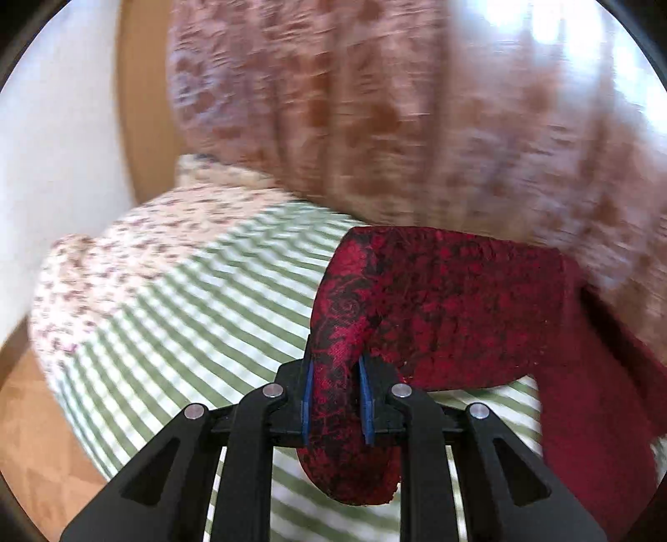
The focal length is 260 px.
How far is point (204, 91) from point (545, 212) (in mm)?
770

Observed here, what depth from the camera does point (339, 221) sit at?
48.0cm

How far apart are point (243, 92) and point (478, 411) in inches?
25.35

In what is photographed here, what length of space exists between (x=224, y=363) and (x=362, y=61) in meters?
0.462

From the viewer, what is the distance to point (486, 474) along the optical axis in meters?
0.040

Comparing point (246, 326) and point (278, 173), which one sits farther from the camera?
point (278, 173)

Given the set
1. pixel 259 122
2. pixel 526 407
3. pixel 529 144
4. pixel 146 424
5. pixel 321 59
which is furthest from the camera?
pixel 259 122

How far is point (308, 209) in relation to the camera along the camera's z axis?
1.667 ft

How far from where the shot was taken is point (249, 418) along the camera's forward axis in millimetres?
63

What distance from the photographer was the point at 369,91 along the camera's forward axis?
31.9 cm

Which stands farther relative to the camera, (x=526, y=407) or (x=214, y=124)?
(x=214, y=124)

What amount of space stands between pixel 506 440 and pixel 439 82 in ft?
1.382

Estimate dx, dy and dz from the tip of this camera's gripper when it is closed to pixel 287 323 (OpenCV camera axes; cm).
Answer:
(-5.7, 2.0, 18.5)

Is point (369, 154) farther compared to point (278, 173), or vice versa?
point (278, 173)

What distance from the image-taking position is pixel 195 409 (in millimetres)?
64

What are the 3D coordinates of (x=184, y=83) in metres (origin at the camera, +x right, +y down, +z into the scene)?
(-0.404, -0.534, 0.454)

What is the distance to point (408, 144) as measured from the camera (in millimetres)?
362

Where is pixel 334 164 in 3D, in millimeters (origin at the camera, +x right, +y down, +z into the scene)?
(2, -222, 463)

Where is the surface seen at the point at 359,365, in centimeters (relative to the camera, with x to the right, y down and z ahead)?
(1.0, 3.3, 9.5)

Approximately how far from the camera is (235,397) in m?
0.231

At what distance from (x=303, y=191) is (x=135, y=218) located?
427mm

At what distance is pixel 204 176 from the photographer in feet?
2.091

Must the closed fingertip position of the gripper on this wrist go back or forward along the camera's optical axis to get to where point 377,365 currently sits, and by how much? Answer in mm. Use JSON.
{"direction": "back", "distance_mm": 36}

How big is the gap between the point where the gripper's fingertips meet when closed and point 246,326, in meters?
0.208

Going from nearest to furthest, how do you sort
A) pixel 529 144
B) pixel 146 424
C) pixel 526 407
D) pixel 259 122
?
pixel 146 424 → pixel 526 407 → pixel 529 144 → pixel 259 122

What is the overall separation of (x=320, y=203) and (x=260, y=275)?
0.244 m

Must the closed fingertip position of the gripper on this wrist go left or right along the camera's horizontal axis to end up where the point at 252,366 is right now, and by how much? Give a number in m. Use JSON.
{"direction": "left", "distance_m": 0.090}
